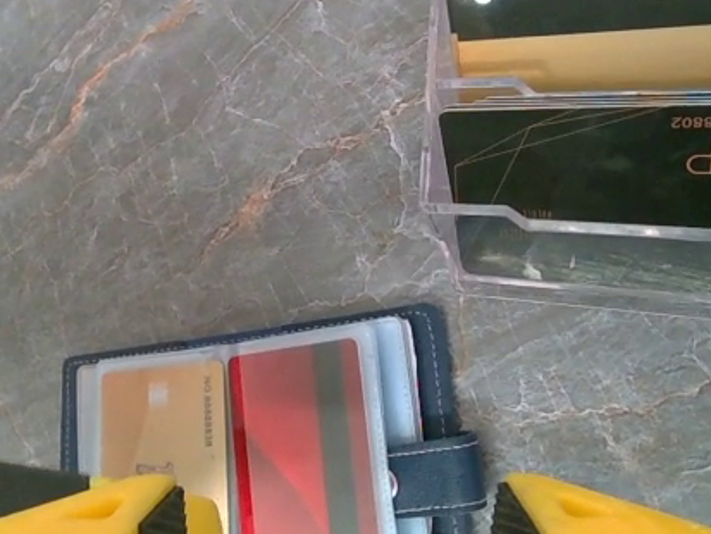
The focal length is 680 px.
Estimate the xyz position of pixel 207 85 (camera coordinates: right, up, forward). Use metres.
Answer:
(-0.062, 0.075, 0.276)

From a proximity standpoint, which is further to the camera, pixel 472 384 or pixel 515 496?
pixel 472 384

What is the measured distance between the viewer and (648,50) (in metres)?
0.161

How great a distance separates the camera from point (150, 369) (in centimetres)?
25.5

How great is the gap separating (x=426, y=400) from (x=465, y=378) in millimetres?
15

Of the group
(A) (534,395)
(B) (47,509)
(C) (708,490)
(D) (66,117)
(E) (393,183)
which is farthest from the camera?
(D) (66,117)

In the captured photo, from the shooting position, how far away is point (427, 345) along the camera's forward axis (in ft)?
0.711

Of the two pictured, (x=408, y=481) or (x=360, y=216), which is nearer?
(x=408, y=481)

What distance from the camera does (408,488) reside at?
202mm

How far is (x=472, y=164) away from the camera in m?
0.180

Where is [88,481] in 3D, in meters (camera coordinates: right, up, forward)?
(-0.055, -0.044, 0.138)

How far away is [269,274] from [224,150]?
0.056 meters

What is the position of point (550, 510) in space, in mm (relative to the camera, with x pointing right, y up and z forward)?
(22, -28, 79)

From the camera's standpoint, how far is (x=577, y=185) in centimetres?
17.0

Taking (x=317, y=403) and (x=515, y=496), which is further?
(x=317, y=403)

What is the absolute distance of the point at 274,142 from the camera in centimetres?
25.8

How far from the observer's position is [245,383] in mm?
235

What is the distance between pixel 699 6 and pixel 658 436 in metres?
0.114

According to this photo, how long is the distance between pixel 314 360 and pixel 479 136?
0.092m

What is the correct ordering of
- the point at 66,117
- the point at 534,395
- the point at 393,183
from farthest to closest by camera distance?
the point at 66,117
the point at 393,183
the point at 534,395

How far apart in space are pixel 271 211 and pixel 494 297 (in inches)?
3.58

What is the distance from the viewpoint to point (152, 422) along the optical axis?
249mm

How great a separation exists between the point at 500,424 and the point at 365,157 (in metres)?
0.102
